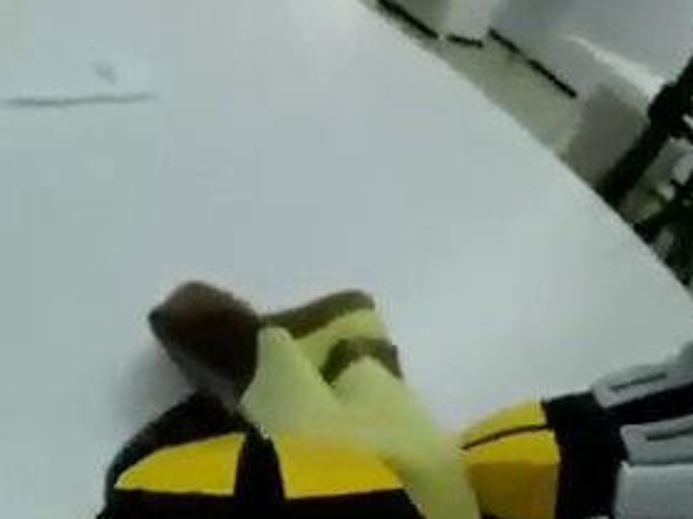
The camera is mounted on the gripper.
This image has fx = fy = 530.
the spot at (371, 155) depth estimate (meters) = 0.413
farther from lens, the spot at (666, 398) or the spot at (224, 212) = spot at (224, 212)
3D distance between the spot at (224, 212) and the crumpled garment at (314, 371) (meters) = 0.149
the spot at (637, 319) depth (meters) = 0.407
